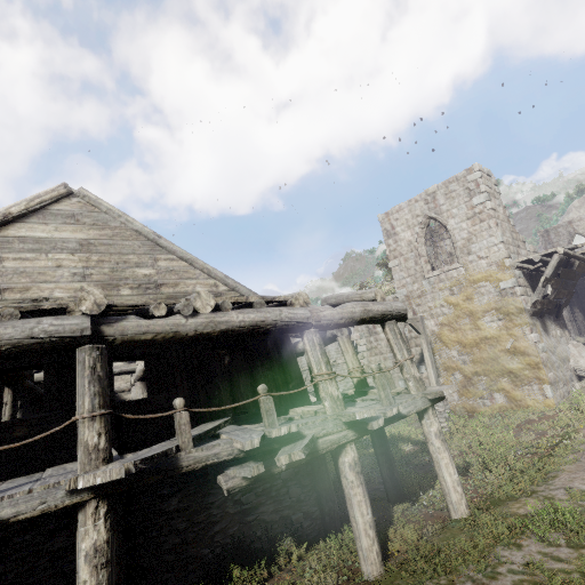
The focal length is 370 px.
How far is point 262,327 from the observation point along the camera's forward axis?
7411 millimetres

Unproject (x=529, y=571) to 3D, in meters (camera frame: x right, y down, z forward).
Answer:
(3.57, 4.19, 5.44)

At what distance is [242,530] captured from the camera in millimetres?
7925

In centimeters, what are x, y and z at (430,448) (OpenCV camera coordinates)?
(315, 353, 825)

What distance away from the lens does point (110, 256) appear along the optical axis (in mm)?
8881

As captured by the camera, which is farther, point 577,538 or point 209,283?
point 209,283

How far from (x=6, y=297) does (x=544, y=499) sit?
11.8 m

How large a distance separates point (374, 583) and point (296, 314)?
485 centimetres

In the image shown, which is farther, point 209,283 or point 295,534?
point 209,283

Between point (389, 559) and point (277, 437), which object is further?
point (389, 559)

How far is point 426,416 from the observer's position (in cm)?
835

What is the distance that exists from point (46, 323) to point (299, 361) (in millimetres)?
25689

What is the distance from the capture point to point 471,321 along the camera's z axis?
17.0 metres

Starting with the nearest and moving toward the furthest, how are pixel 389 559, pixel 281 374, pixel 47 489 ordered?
pixel 47 489 → pixel 389 559 → pixel 281 374

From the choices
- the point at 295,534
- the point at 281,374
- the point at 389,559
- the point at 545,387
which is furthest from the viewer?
the point at 545,387

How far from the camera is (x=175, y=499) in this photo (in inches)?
300

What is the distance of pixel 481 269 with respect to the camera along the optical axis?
656 inches

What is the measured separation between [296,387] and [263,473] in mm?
3346

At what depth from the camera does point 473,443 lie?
40.8 feet

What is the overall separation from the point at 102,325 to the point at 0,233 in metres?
4.06

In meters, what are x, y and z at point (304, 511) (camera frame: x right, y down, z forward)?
(0.31, 5.04, 8.59)

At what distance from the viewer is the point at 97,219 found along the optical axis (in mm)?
9005

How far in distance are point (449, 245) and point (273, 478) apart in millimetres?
19954
